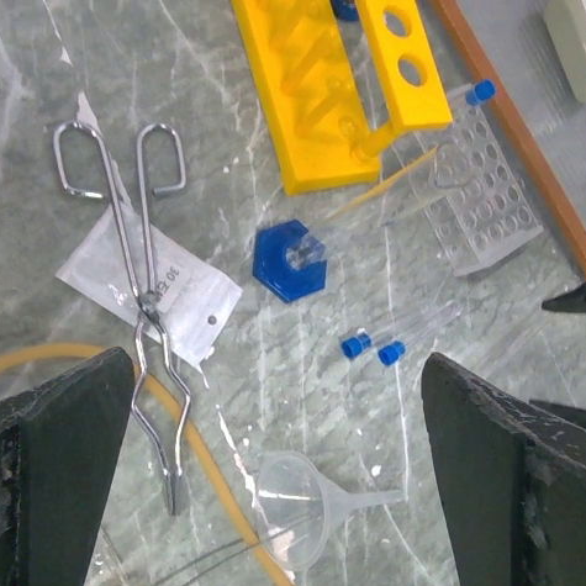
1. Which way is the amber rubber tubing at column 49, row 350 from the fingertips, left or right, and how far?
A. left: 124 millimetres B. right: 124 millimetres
A
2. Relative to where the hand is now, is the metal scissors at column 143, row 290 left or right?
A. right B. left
B
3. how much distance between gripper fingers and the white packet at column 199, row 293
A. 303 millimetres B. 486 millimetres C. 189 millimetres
C
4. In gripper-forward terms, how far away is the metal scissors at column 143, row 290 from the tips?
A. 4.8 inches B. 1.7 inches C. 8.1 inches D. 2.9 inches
A
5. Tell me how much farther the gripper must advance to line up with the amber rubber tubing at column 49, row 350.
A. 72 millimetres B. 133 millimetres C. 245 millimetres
A
